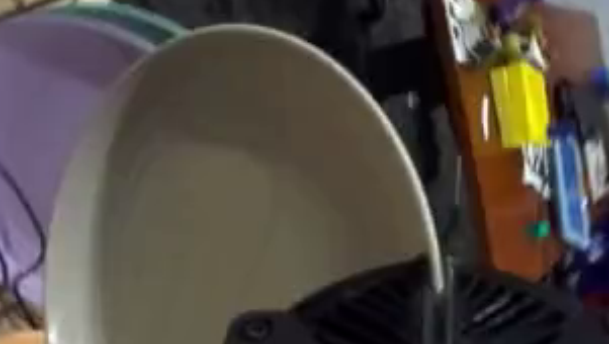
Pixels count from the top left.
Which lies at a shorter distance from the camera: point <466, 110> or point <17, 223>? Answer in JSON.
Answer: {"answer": "point <17, 223>"}
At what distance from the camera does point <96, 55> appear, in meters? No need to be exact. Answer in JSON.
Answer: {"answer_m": 0.4}
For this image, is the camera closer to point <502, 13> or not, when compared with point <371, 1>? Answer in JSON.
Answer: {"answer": true}
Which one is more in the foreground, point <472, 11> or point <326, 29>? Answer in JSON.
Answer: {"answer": "point <472, 11>"}
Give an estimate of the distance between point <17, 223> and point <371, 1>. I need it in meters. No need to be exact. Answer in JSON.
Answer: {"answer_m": 2.5}
